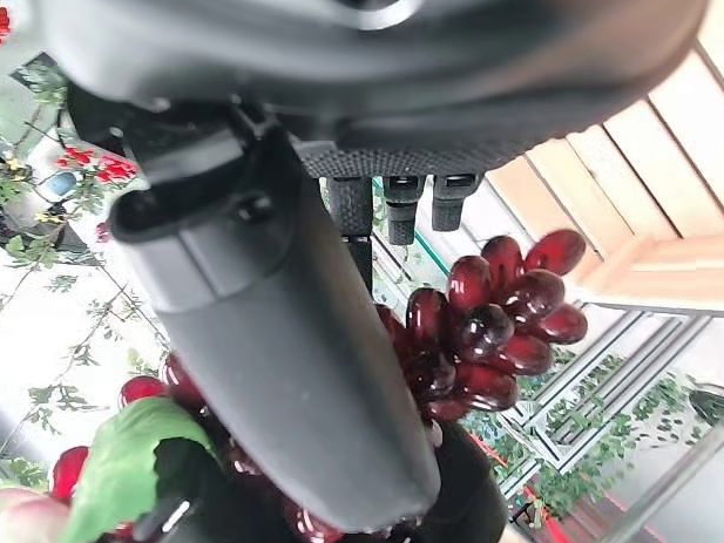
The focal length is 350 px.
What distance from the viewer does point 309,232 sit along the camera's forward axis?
6.3 centimetres

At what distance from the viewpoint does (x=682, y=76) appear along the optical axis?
13.59 inches

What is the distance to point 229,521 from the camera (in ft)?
0.369

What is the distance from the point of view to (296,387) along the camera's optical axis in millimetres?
67

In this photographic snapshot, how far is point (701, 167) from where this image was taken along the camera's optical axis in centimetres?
38.6

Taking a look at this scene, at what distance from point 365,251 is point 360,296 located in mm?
76

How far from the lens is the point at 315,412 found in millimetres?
69

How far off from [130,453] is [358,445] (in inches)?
3.45

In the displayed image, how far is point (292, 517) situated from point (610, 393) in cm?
113.4

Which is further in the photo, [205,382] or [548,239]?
[548,239]

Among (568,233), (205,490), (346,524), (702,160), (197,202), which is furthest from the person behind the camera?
(702,160)

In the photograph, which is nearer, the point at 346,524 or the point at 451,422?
the point at 346,524

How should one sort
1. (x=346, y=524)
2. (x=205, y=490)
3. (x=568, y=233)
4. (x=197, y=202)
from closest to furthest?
(x=197, y=202)
(x=346, y=524)
(x=205, y=490)
(x=568, y=233)

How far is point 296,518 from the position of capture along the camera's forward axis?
0.116m

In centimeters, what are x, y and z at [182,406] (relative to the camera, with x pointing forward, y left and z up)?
(13.6, 7.1, -5.3)

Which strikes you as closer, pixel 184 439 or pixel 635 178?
pixel 184 439

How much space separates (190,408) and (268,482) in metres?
0.041

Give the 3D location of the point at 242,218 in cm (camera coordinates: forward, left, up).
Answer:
(5.6, 1.9, 0.8)

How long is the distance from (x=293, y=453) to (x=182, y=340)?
3.2 centimetres

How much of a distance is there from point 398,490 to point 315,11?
0.300 feet

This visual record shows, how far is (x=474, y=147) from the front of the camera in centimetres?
6.9

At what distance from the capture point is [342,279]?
70 millimetres

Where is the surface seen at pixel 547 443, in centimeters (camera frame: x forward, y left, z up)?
(94.6, -50.1, -46.6)
